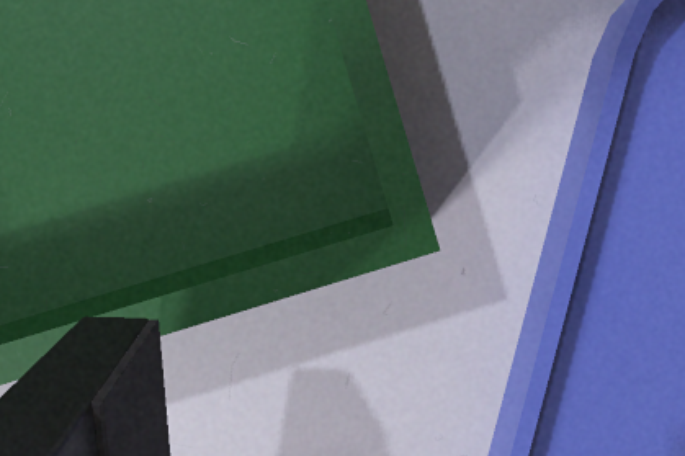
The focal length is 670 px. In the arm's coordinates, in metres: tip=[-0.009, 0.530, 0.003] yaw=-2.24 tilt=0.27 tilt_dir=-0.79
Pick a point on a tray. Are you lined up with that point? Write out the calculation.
Tray: at (121, 62)
Where the gripper would land: (439, 315)
Gap right in the picture ≈ -0.062 m
Gap up in the picture ≈ 0.048 m
Picture right, in the arm's axes = (cos(yaw), sin(yaw)) = (cos(-2.24), sin(-2.24)) = (-0.620, -0.784)
Picture up, in the arm's axes = (-sin(yaw), cos(yaw)) = (0.784, -0.620)
Move = gap right × picture right + gap up × picture up = -0.062 × (-0.620, -0.784) + 0.048 × (0.784, -0.620) = (0.076, 0.019) m
New position = tip + move = (-0.009, 0.530) + (0.076, 0.019) = (0.067, 0.549) m
Length of the move = √(0.076² + 0.019²) = 0.078 m
Lined up (within 0.02 m)? 0.078 ≥ 0.02, so no
